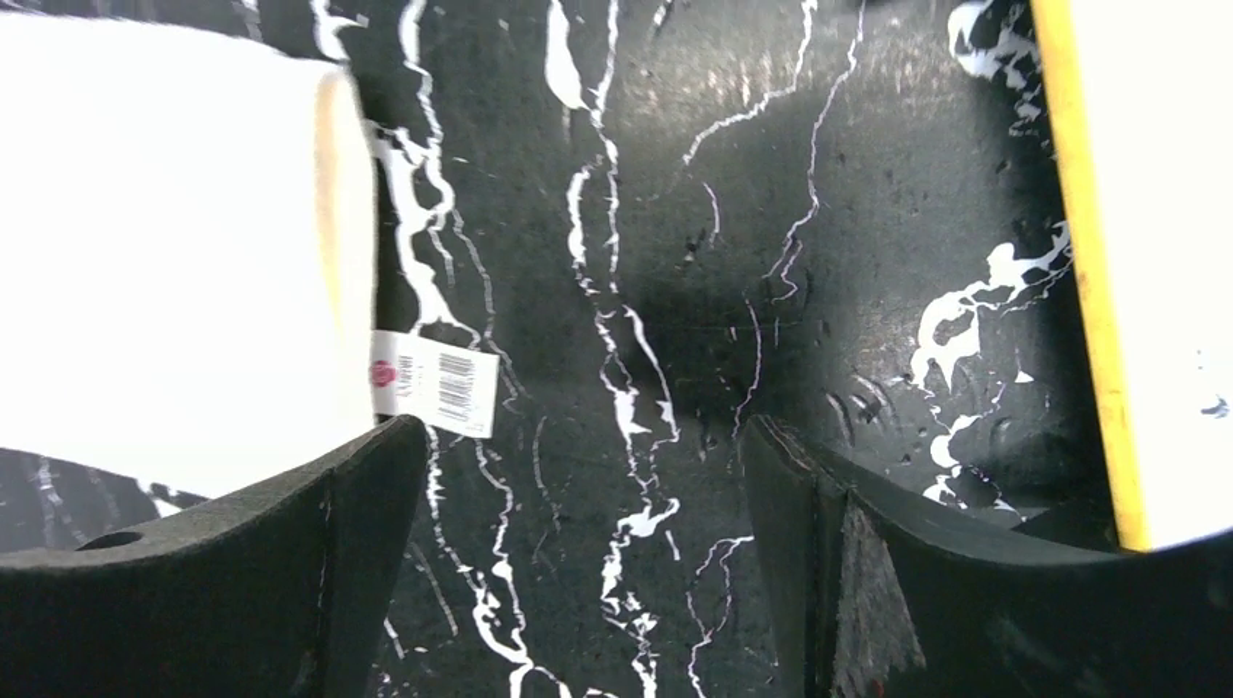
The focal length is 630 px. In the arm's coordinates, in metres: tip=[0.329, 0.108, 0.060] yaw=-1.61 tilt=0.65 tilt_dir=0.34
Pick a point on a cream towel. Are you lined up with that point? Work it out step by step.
Cream towel: at (191, 226)
Where the gripper would land if lowered vertically: (625, 373)
Gap right in the picture: about -0.128 m
Gap up in the picture: about 0.042 m
Picture right, in the arm's axes = (cos(yaw), sin(yaw)) = (cos(-1.61), sin(-1.61)) = (-0.039, -0.999)
Picture up, in the arm's axes = (-sin(yaw), cos(yaw)) = (0.999, -0.039)
Move = gap right * picture right + gap up * picture up = -0.128 * (-0.039, -0.999) + 0.042 * (0.999, -0.039) = (0.047, 0.126) m
Target = tip + move = (0.329, 0.108) + (0.047, 0.126) = (0.376, 0.234) m
Distance to move = sqrt(0.047^2 + 0.126^2) = 0.134 m
Lined up (within 0.02 m)? 0.134 >= 0.02, so no
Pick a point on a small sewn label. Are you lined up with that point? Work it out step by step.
Small sewn label: at (429, 377)
Where the gripper would land if lowered vertically: (625, 373)
Gap right in the picture: about -0.065 m
Gap up in the picture: about -0.007 m
Picture right, in the arm's axes = (cos(yaw), sin(yaw)) = (cos(-1.61), sin(-1.61)) = (-0.039, -0.999)
Picture up, in the arm's axes = (-sin(yaw), cos(yaw)) = (0.999, -0.039)
Move = gap right * picture right + gap up * picture up = -0.065 * (-0.039, -0.999) + (-0.007) * (0.999, -0.039) = (-0.004, 0.065) m
Target = tip + move = (0.329, 0.108) + (-0.004, 0.065) = (0.325, 0.173) m
Distance to move = sqrt((-0.004)^2 + 0.065^2) = 0.065 m
Lined up (within 0.02 m)? 0.065 >= 0.02, so no
